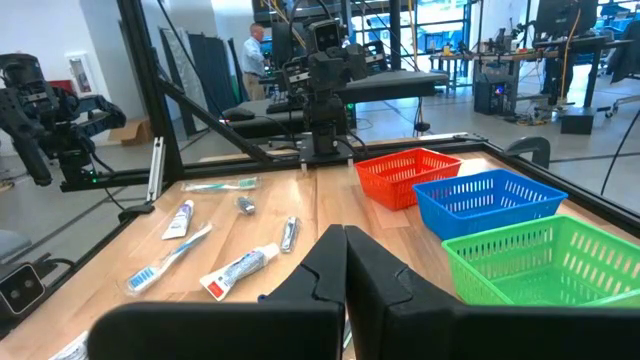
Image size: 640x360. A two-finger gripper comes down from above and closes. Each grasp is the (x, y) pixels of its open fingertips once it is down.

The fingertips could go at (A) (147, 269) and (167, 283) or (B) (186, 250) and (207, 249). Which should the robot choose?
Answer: A

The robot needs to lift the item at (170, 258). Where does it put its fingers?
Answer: [[157, 258], [188, 264]]

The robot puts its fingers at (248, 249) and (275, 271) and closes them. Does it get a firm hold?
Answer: Yes

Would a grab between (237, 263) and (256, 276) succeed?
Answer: Yes

